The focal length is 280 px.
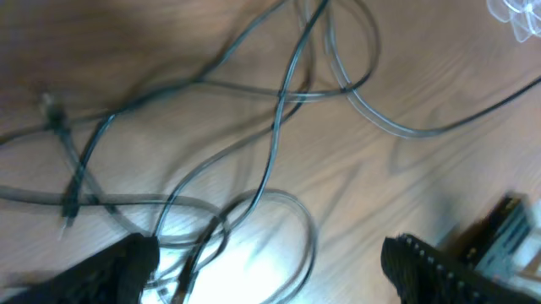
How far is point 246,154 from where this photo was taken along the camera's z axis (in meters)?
0.261

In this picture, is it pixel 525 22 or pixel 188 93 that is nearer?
pixel 188 93

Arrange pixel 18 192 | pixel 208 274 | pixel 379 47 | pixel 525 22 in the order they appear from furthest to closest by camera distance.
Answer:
pixel 525 22 > pixel 379 47 > pixel 208 274 > pixel 18 192

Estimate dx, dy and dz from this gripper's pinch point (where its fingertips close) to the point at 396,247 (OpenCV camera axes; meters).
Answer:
(0.044, 0.000, 0.000)

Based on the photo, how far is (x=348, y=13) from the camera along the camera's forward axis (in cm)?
33.2

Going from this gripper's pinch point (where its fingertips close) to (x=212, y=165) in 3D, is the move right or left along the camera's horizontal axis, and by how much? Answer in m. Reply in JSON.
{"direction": "left", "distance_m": 0.052}

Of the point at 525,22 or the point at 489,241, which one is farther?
the point at 525,22

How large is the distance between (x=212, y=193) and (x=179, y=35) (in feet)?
0.469

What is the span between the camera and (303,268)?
0.281 m

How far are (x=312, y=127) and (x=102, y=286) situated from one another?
25.0 centimetres

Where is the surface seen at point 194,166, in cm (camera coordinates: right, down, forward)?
(-6.7, 1.3, 23.8)

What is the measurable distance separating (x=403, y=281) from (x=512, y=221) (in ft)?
1.580

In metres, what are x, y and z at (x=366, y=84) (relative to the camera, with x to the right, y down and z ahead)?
(0.116, -0.084, 0.337)

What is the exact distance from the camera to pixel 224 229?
0.809 feet

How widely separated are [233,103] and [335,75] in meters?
0.130

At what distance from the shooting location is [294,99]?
0.289 metres

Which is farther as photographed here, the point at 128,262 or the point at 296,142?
the point at 296,142

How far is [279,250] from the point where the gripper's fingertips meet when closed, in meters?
0.186

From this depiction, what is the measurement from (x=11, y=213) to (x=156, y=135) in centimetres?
10.6

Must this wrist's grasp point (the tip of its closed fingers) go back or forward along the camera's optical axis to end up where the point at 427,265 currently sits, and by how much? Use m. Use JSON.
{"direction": "back", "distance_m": 0.019}

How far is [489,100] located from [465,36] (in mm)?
116

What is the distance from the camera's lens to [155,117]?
226 millimetres

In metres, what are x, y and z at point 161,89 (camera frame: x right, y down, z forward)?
(-0.093, -0.053, 0.230)

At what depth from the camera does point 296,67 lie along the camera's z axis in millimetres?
292

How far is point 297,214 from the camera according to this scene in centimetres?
28.2

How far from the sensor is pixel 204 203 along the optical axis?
0.789 ft

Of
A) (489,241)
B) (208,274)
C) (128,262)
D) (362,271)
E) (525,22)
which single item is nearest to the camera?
(128,262)
